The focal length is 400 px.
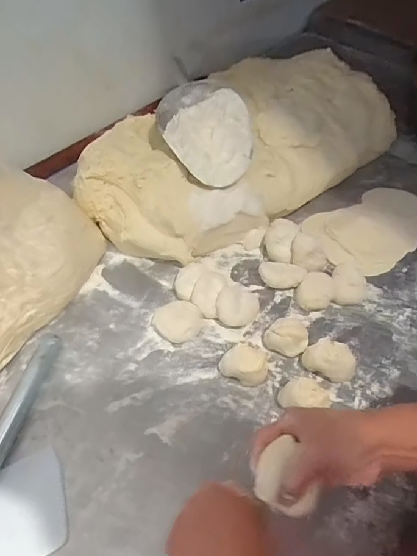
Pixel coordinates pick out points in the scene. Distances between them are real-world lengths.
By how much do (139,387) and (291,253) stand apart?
1.040 ft

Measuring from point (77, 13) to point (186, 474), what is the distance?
820 mm

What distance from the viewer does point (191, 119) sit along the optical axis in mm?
678

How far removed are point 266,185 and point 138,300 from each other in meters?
0.280

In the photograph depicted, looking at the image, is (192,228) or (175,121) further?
(175,121)

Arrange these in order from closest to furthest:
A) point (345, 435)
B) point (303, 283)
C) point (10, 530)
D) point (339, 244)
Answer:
point (345, 435) < point (10, 530) < point (303, 283) < point (339, 244)

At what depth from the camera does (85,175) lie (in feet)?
2.145

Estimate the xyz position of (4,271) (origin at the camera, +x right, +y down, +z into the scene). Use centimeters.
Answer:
(-27.2, -0.9, 54.0)

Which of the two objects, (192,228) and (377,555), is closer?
(377,555)

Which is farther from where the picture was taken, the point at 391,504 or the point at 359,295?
the point at 359,295

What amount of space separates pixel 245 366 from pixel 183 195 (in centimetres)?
27.1

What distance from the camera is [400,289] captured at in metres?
0.649

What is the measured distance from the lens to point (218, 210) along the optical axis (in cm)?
62.3

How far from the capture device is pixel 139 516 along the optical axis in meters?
0.440

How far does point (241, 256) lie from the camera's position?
67.1cm

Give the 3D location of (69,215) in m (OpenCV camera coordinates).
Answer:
(-0.212, -0.096, 0.618)

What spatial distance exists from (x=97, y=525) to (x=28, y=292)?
0.983ft

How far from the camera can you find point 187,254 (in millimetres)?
633

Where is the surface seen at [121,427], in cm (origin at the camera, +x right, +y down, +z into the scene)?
(-10.6, 18.1, 49.0)

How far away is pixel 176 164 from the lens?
625 mm

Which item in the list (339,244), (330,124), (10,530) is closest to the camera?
(10,530)

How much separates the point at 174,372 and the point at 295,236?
289 mm

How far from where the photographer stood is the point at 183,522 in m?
0.365
